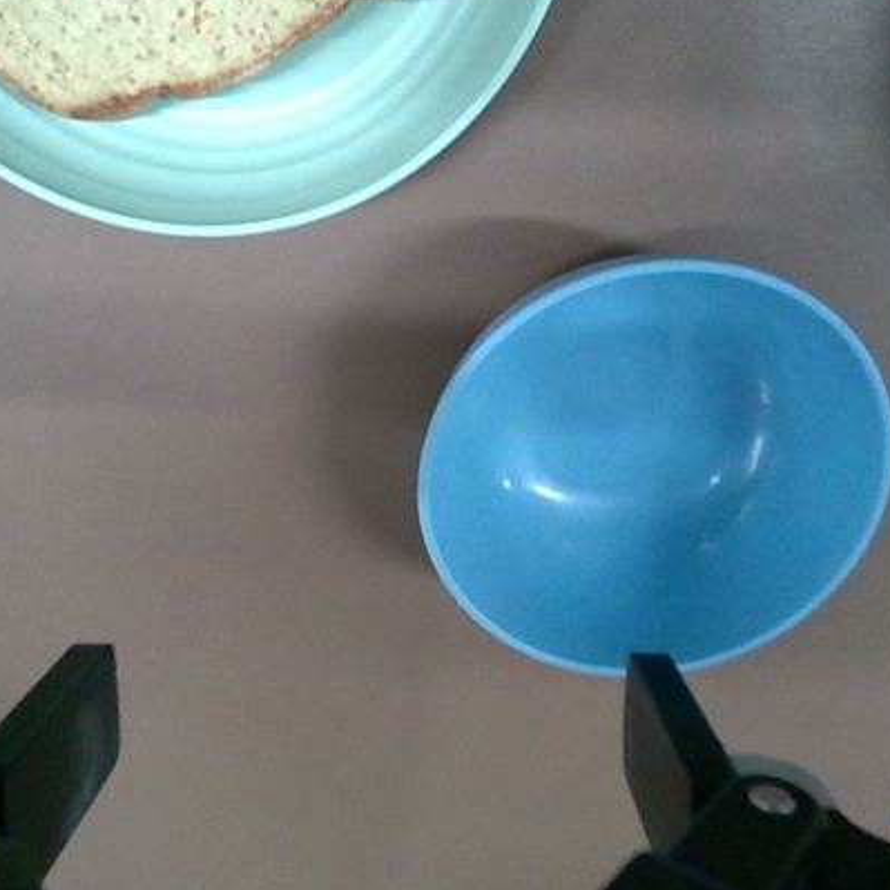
(1) Robot self-check: advance 0.19m in gripper direction; still short of the plate near [366, 103]? Reply YES or NO.
Solution: NO
(2) Robot self-check: advance 0.2m in gripper direction; still short of the blue bowl near [659, 456]? Reply YES or NO.
Solution: NO
(3) lateral offset of the blue bowl near [659, 456] from the gripper fingers?
Solution: right: 0.089m
